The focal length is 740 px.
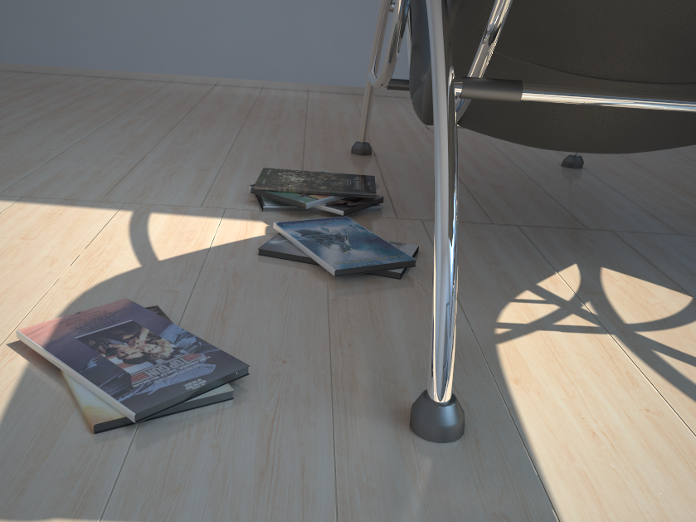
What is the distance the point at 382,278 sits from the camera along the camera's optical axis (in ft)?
4.87

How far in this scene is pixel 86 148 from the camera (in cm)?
237

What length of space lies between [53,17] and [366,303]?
10.6 ft

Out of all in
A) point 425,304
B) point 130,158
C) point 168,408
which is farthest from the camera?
point 130,158

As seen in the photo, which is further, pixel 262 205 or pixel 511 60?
pixel 262 205

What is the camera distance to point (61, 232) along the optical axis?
160 cm

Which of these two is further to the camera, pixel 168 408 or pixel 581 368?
pixel 581 368

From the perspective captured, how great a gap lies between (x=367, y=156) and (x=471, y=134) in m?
0.75

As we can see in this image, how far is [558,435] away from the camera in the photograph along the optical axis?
992 mm

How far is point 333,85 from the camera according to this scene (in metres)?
4.02

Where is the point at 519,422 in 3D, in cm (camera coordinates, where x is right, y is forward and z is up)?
(24, 101, -22)

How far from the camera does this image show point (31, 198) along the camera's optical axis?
1.82 metres

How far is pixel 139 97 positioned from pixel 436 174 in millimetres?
2715

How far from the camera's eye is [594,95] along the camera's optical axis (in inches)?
42.2

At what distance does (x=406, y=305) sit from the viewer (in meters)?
1.36

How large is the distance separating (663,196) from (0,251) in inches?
74.8

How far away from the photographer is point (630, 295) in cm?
150

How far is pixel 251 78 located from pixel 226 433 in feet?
10.8

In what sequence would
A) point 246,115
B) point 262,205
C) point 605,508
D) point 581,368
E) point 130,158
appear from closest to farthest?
point 605,508 → point 581,368 → point 262,205 → point 130,158 → point 246,115

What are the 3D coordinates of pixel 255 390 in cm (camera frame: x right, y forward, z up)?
(-13, 104, -18)

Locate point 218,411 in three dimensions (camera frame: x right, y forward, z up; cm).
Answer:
(-17, 99, -20)

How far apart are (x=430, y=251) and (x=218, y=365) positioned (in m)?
0.74

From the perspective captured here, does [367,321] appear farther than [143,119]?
No
